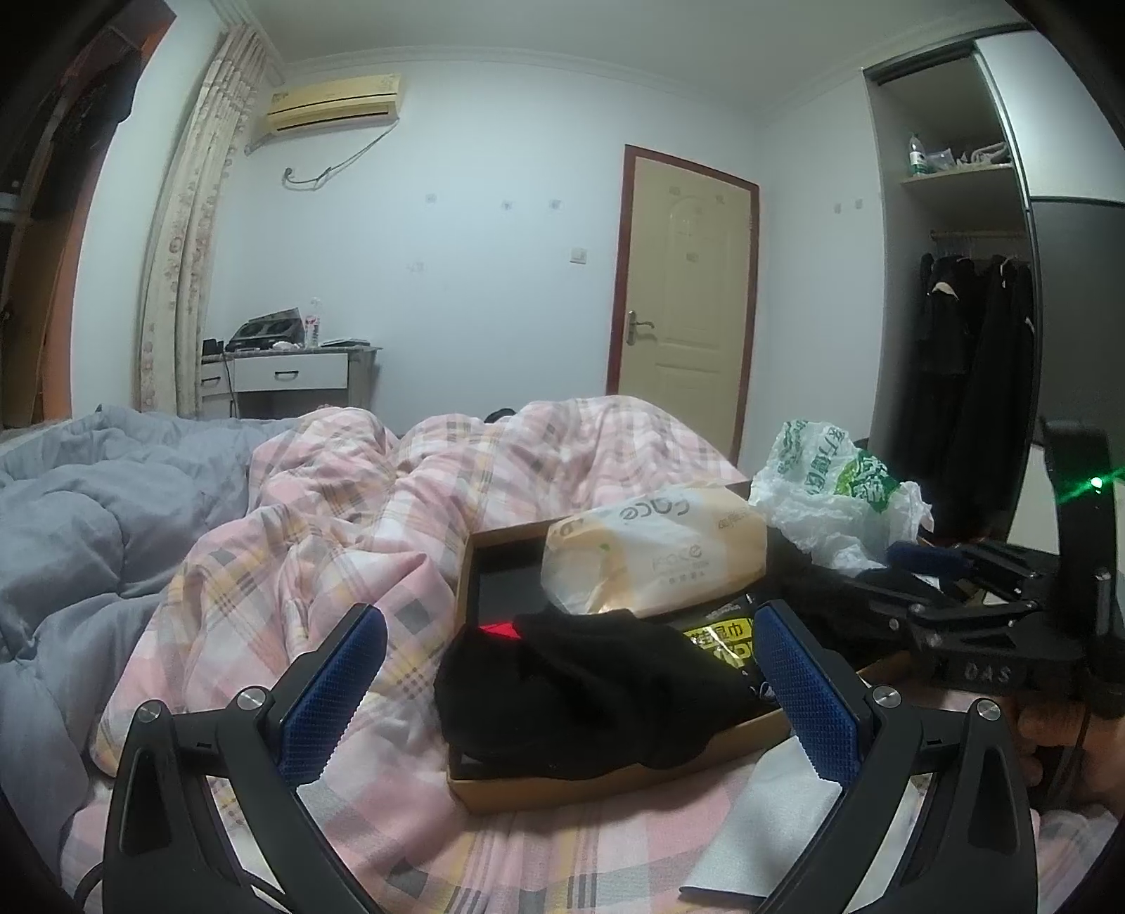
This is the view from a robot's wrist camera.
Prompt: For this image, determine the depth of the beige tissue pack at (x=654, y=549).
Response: about 289 millimeters

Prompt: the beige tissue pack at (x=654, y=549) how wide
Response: about 81 millimeters

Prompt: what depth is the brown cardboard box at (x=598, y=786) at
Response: about 148 millimeters

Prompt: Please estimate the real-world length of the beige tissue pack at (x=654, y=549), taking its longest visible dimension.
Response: about 159 millimeters

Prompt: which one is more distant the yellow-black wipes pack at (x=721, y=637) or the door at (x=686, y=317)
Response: the door

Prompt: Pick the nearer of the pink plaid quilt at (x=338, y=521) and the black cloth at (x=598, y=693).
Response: the black cloth

